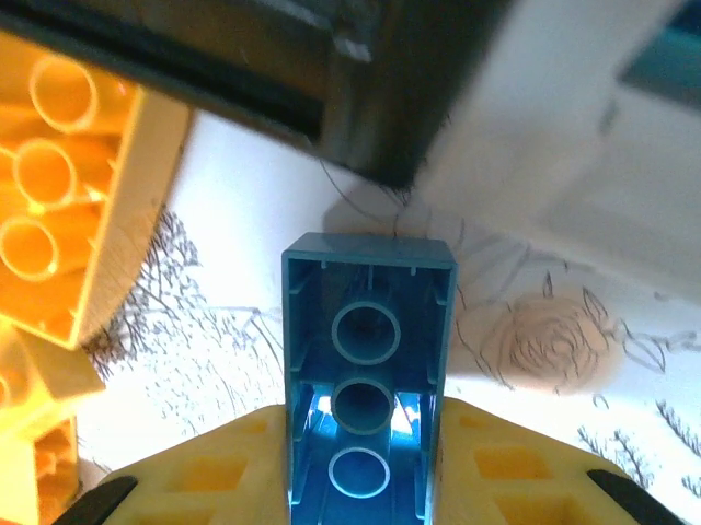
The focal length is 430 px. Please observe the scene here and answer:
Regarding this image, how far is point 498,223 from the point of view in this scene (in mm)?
95

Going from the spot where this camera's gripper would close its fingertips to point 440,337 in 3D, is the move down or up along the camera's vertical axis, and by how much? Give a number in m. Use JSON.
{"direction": "up", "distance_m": 0.022}

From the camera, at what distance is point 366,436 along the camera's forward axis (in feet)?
0.288

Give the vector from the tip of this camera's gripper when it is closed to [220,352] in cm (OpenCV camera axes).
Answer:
(-3.6, -1.2, 1.8)

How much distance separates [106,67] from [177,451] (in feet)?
0.201

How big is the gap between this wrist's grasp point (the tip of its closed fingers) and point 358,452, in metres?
0.006

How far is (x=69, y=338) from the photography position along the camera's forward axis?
0.287 ft

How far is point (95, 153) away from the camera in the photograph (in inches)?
3.35

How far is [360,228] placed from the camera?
0.099 meters

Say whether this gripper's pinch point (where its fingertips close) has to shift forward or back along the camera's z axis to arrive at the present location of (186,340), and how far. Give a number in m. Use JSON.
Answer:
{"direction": "forward", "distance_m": 0.018}

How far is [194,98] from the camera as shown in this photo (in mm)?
62

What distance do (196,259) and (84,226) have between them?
2.5cm

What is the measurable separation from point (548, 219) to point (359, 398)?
0.185ft

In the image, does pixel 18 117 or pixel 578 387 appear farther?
pixel 578 387

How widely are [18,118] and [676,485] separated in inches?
6.74

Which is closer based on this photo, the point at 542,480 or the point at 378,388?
the point at 542,480

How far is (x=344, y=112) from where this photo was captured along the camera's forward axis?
0.054m

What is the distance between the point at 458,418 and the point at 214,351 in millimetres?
64

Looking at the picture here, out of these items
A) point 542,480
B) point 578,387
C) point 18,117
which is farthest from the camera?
point 578,387

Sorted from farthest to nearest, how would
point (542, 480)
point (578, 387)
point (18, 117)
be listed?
1. point (578, 387)
2. point (18, 117)
3. point (542, 480)

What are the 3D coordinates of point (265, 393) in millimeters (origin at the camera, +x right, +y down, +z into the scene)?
(-23, 35, 113)

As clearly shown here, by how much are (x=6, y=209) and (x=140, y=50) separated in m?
0.051

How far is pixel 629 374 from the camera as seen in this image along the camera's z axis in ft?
0.331

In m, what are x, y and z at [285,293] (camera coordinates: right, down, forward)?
(-0.013, 0.006, 0.079)

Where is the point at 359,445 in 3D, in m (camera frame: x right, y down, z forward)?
(0.001, 0.037, 0.086)

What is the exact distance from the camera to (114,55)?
0.061 m

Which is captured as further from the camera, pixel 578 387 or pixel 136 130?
pixel 578 387
